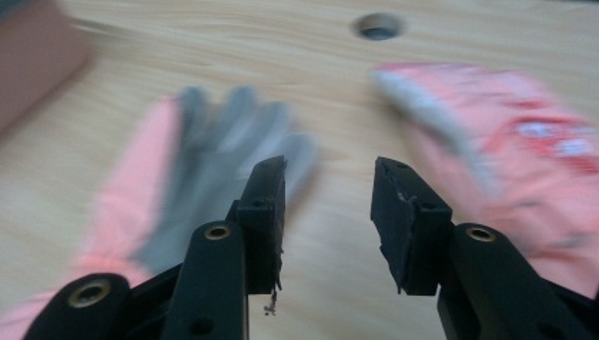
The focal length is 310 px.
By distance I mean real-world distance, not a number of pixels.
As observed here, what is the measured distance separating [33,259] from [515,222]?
0.292 m

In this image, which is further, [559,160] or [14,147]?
[14,147]

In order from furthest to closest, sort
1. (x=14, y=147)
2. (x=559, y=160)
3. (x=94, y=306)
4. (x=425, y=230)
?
(x=14, y=147)
(x=559, y=160)
(x=425, y=230)
(x=94, y=306)

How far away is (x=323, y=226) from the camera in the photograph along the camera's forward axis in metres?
0.198

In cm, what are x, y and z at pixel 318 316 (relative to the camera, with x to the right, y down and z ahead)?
(1.1, 8.0, 16.9)

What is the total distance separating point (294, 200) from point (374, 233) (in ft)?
0.184

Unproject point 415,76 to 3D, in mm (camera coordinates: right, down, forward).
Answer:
(73, -59, 194)

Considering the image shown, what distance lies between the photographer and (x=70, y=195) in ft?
0.773

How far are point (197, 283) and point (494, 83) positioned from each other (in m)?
0.209

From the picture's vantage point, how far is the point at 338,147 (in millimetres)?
231

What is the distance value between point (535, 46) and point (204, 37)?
320 millimetres

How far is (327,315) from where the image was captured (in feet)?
0.553

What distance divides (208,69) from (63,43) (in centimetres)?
14.3

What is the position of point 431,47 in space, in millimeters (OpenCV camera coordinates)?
(122, -112, 284)

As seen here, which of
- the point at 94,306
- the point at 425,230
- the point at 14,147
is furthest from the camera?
the point at 14,147

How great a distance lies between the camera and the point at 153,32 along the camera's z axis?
1.168 ft

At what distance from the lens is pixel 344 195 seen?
0.209 m

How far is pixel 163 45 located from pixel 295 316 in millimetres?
312

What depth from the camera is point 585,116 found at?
223 millimetres

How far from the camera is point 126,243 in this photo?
0.163 meters

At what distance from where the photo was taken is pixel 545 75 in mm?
249

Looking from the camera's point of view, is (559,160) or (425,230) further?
(559,160)

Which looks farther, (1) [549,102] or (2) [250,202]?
(1) [549,102]
